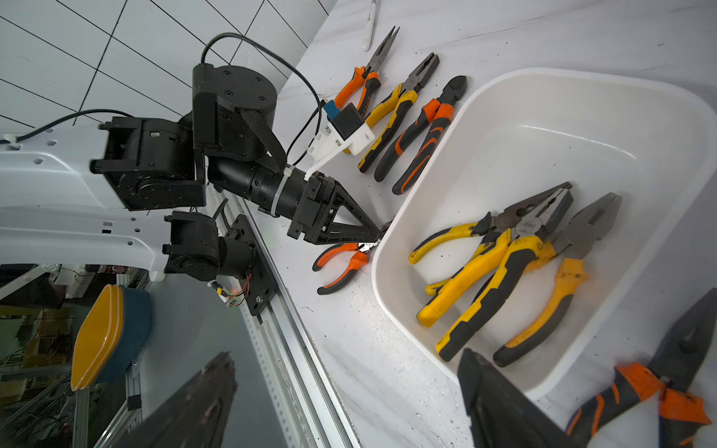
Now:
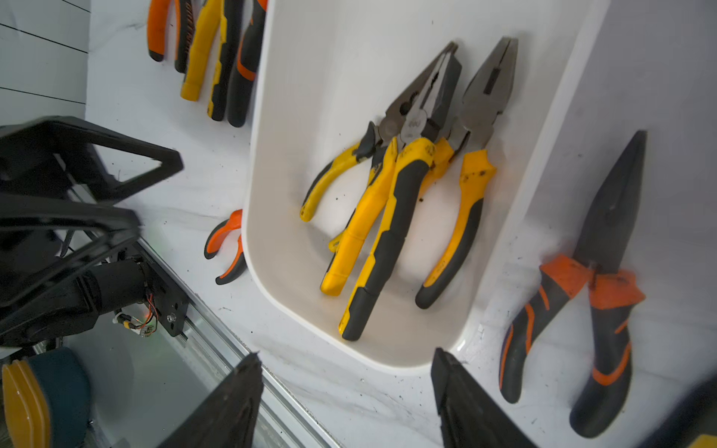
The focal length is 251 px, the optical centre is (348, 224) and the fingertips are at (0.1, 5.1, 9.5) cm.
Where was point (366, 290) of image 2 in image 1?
[468, 325]
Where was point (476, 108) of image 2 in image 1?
[580, 230]
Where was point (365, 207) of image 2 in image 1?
[473, 268]
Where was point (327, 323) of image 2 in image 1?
[424, 341]
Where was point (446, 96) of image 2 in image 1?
[559, 215]
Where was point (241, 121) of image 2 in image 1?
[380, 178]
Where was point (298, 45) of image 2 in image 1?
[455, 151]
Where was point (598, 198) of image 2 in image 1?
[674, 328]
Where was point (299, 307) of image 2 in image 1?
[403, 321]
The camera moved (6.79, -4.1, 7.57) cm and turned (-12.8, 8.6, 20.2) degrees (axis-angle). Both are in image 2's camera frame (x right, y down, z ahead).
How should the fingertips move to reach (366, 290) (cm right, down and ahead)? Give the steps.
In image 1: (468, 325)
Lens distortion: small
With the camera's turn undone = (468, 325) rotated by (12.8, -8.6, -20.2) degrees = (436, 226)
Shift in x = 436 - 366 = 70 px
Pixels from centre = 436 - 348 = 88 px
Depth = (focal length · move right - pixels from centre · move ahead) / shift = (251 · 6.79 - 88 · 7.57) / 70 = (1704.29 - 666.16) / 70 = 1038.13 / 70 = 14.8 cm
Right of the camera ≈ 1.1 cm
Down from the camera ≈ 3.6 cm
From the fingertips = (right, down, depth) - fingertips = (1.1, 3.6, 14.8) - (0.1, 5.1, 9.5) = (1.0, -1.5, 5.3) cm
Between the fingers? no
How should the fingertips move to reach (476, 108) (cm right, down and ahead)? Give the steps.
In image 1: (580, 230)
Lens distortion: small
With the camera's turn undone = (580, 230) rotated by (12.8, -8.6, -20.2) degrees = (508, 107)
Shift in x = 508 - 476 = 32 px
Pixels from centre = 508 - 348 = 160 px
Depth = (focal length · move right - pixels from centre · move ahead) / shift = (251 · 6.79 - 160 · 7.57) / 32 = (1704.29 - 1211.2) / 32 = 493.09 / 32 = 15.4 cm
Right of the camera ≈ 8.0 cm
Down from the camera ≈ -6.6 cm
From the fingertips = (right, down, depth) - fingertips = (8.0, -6.6, 15.4) - (0.1, 5.1, 9.5) = (7.9, -11.7, 5.9) cm
Between the fingers? no
